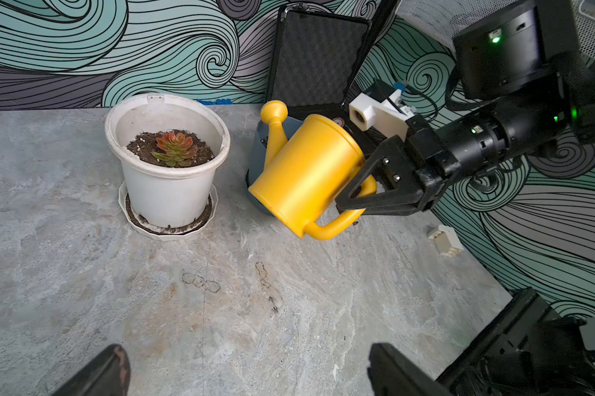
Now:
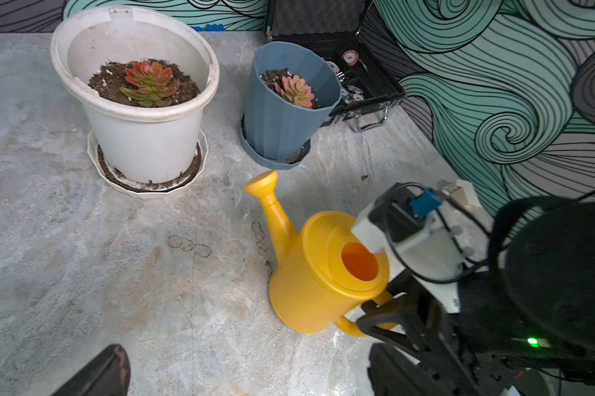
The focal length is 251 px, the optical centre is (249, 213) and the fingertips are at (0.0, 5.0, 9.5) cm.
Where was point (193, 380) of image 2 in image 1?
out of view
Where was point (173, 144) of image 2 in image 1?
[190, 196]
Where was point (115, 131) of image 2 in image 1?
[146, 185]
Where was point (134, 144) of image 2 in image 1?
[160, 196]
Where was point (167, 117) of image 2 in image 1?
[190, 175]
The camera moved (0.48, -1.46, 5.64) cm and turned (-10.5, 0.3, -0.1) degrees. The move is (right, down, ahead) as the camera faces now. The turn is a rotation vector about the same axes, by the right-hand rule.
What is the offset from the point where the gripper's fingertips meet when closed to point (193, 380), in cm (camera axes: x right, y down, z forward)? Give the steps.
In image 1: out of view, so can't triangulate
Depth by eye ≈ 27.8 cm
Right of the camera ≈ -6.1 cm
Down from the camera ≈ 17.4 cm
From the fingertips = (right, down, depth) - fingertips = (-6.1, 17.4, 27.8) - (0.0, 5.0, 9.5) = (-6.1, 12.4, 18.3) cm
Between the fingers? no
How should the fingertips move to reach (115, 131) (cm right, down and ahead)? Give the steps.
In image 1: (146, 185)
Lens distortion: small
Corrected for the turn = (146, 185) rotated by (10.5, -0.3, 0.1) degrees = (141, 137)
Disparity in x = 141 - 115 = 26 px
Pixels from centre = 141 - 249 = -108 px
Depth = (focal length * move right - pixels from centre * move ahead) / disparity = (251 * 0.48 - (-108) * 5.64) / 26 = (120.48 - (-609.12)) / 26 = 729.6 / 26 = 28.1 cm
Right of the camera ≈ -15.1 cm
Down from the camera ≈ -8.6 cm
From the fingertips = (right, down, depth) - fingertips = (-15.1, -8.6, 28.1) - (0.0, 5.0, 9.5) = (-15.1, -13.6, 18.6) cm
Between the fingers? no
